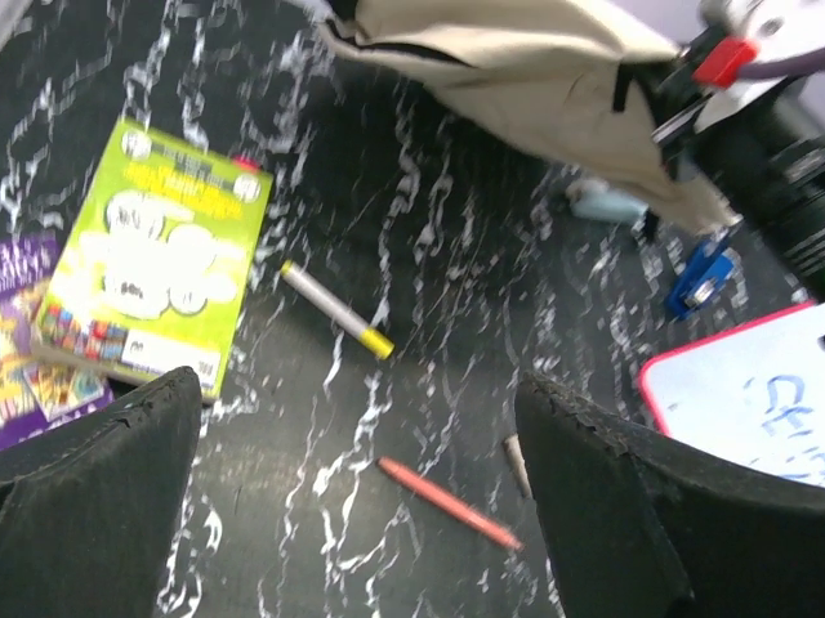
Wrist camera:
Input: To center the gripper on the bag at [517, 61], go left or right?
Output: right
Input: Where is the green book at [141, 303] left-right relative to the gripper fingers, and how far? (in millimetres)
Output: 160 millimetres to the left
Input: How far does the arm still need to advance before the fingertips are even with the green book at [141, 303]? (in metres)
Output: about 0.181 metres
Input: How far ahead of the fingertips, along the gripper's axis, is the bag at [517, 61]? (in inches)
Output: about 10.8 inches
